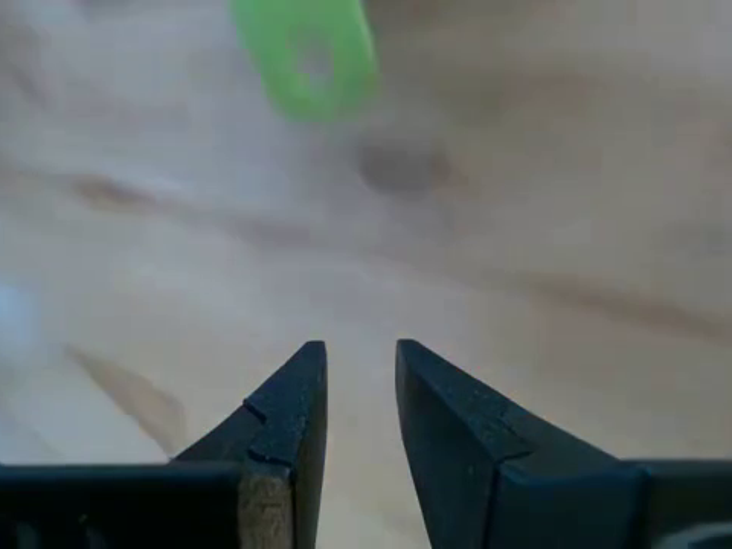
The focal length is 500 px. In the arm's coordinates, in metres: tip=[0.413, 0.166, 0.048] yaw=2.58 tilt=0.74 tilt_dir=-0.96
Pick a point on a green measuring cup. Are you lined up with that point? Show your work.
Green measuring cup: at (287, 28)
Where the gripper would land if lowered vertically: (473, 321)
Offset right in the image ≈ -0.020 m
Offset up in the image ≈ 0.074 m
Image right, in the arm's axes = (cos(yaw), sin(yaw)) = (cos(2.58), sin(2.58)) = (-0.846, 0.533)
Image up, in the arm's axes = (-sin(yaw), cos(yaw)) = (-0.533, -0.846)
Move = offset right × image right + offset up × image up = -0.020 × (-0.846, 0.533) + 0.074 × (-0.533, -0.846) = (-0.023, -0.073) m
Goal = tip + move = (0.413, 0.166) + (-0.023, -0.073) = (0.390, 0.093) m
Length of the move = √((-0.023)² + (-0.073)²) = 0.077 m
Lined up (within 0.02 m)? 0.077 ≥ 0.02, so no
